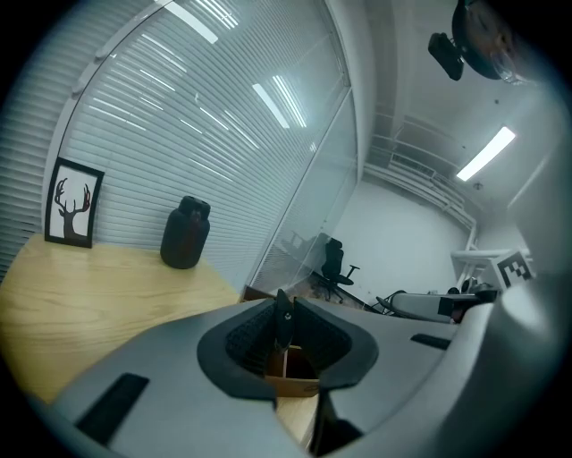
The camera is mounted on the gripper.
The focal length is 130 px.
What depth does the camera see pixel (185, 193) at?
The distance from the camera to pixel (185, 193) is 15.8 in.
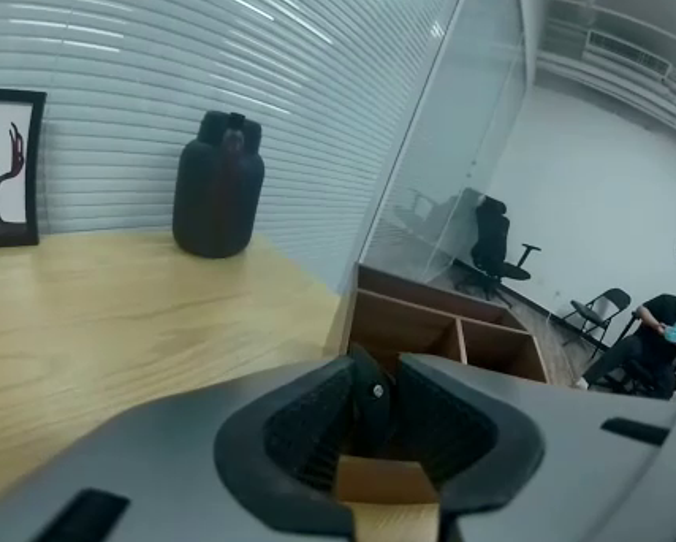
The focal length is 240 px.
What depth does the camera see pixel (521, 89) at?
The distance from the camera to pixel (521, 89) is 61.5 in.
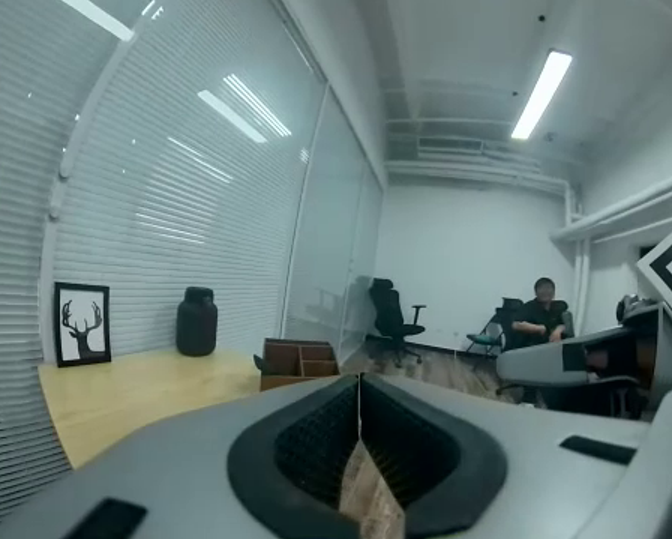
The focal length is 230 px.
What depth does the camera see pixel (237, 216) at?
The distance from the camera to pixel (237, 216) is 37.2 in.
